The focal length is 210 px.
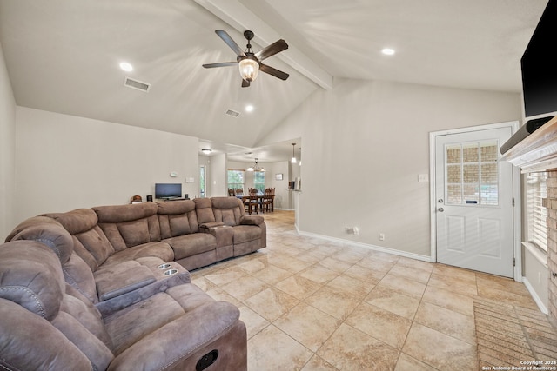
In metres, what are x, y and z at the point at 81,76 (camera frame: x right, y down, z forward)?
(-3.06, -1.69, 3.31)

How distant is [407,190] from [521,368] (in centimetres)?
252

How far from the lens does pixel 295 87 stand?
4.77 metres

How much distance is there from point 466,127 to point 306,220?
132 inches

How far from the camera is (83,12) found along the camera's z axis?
2.49 metres

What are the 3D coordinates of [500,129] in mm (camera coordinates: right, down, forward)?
(2992, -761, 2865)

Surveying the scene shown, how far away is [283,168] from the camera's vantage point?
1033 cm

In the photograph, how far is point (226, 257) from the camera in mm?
3455

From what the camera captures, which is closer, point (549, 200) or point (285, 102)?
point (549, 200)

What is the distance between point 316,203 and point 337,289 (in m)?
2.51

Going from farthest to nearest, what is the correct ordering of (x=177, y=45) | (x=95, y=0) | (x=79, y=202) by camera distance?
(x=79, y=202) > (x=177, y=45) > (x=95, y=0)

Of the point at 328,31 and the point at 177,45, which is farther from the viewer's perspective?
the point at 177,45

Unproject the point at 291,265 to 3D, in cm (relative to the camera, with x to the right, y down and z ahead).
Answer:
(21, 125, 332)

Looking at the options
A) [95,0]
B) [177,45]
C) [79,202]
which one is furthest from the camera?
[79,202]

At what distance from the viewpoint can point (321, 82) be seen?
429 cm

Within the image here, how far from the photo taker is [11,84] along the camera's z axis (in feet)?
10.2

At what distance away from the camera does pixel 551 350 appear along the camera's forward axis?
1.60m

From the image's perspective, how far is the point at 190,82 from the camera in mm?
4012

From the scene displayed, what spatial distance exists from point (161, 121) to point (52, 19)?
7.66ft

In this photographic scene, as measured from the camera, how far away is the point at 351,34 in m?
2.55

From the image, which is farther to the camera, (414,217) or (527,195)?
(414,217)

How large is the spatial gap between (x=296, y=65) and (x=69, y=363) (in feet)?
13.4

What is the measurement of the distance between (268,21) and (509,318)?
14.3 ft
